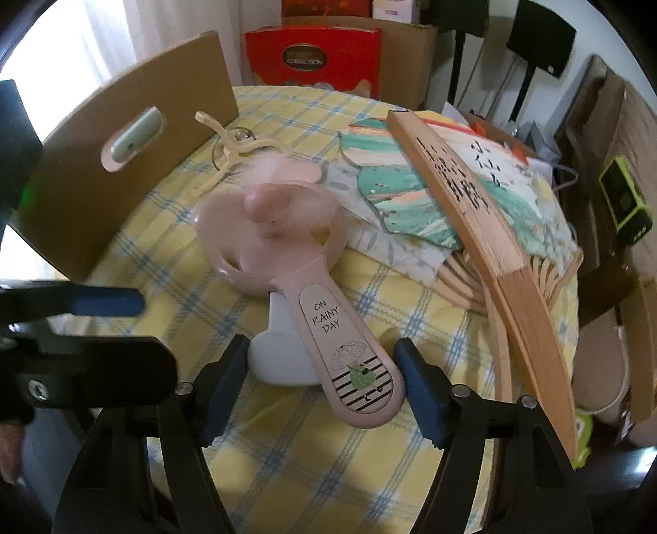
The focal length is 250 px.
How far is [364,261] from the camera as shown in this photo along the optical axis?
5.79 inches

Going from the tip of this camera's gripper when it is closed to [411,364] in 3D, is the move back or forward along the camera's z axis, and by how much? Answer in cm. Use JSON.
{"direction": "back", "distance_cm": 3.8}

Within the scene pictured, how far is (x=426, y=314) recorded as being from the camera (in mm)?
131

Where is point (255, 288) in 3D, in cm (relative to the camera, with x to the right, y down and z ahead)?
(-3.5, 0.9, 12.7)

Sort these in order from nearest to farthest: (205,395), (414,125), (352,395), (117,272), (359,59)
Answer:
(205,395) → (352,395) → (117,272) → (414,125) → (359,59)

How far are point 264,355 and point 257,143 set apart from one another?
0.501 ft

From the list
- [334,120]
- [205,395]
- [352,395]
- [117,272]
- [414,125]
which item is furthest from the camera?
[334,120]

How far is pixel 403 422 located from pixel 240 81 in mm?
654

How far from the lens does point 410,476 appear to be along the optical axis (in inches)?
3.53

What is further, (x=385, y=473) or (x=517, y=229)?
(x=517, y=229)

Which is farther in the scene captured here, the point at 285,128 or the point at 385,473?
the point at 285,128

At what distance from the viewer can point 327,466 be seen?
0.312 ft

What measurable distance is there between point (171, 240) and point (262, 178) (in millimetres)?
83

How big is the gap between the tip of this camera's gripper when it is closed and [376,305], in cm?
3.3

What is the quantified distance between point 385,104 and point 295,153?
0.145 metres

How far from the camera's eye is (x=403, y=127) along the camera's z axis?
0.179m

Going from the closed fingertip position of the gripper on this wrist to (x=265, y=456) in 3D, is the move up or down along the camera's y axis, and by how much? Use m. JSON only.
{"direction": "down", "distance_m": 0.054}

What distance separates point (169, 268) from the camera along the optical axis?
0.147m

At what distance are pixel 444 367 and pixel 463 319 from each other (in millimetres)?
31

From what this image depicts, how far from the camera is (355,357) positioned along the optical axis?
3.87 inches

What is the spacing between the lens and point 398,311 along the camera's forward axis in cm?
13.2

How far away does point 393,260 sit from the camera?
0.144 m

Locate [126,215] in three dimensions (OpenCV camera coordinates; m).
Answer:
(-0.175, -0.050, 0.169)

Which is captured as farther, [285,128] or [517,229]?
[285,128]

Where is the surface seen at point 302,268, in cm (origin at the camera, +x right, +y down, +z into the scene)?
(-1.0, -0.2, 12.2)

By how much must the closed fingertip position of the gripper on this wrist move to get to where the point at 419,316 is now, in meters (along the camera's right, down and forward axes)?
(0.052, -0.012, 0.001)

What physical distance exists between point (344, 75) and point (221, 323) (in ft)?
1.885
